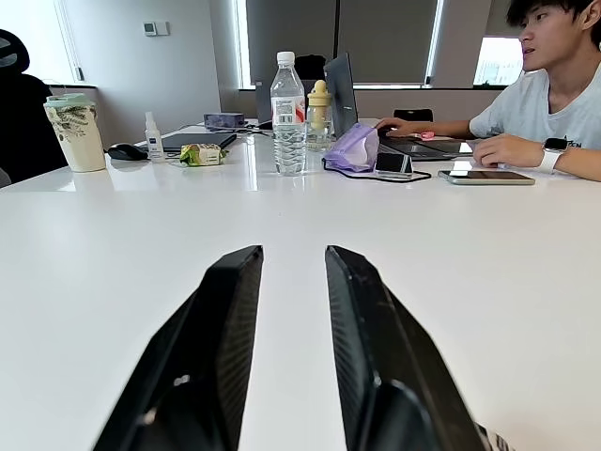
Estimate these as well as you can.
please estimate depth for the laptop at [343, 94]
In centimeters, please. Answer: Along the camera's viewing axis, the laptop at [343, 94] is 76.6 centimeters out.
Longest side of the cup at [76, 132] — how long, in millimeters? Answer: Judging from the image, the cup at [76, 132] is about 156 millimeters long.
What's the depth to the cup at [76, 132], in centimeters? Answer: Measured from the camera, the cup at [76, 132] is 56.9 centimeters away.
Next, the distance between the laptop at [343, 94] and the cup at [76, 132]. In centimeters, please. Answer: The segment joining the laptop at [343, 94] and the cup at [76, 132] has a length of 62.1 centimeters.
